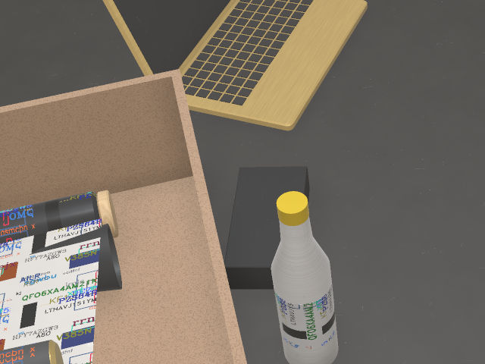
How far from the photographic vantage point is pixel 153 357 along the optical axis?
3.837ft

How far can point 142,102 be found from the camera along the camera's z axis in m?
1.278

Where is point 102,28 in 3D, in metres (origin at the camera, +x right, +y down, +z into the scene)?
(-0.220, -0.242, 1.648)

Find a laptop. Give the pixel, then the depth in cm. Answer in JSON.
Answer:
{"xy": [240, 51], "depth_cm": 154.1}

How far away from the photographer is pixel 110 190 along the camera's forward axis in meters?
1.365

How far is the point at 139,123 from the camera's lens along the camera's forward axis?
1.299 m

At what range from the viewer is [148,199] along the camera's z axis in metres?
1.352

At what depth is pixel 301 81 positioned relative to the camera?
1.472m

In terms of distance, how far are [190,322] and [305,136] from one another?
0.336 metres

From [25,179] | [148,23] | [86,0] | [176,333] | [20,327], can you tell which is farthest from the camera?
[86,0]

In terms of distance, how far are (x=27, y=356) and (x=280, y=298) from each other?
0.848ft

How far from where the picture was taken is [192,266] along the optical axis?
126.0 cm

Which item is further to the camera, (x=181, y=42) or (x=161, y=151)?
(x=181, y=42)

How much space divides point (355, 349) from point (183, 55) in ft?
1.860

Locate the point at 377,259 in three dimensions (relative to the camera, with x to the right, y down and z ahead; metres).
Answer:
(0.159, 0.092, 1.235)

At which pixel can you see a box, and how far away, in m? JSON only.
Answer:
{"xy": [258, 223], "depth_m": 1.246}

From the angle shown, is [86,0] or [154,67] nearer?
[154,67]

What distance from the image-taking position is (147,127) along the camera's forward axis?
4.283 feet

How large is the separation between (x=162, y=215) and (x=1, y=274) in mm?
228
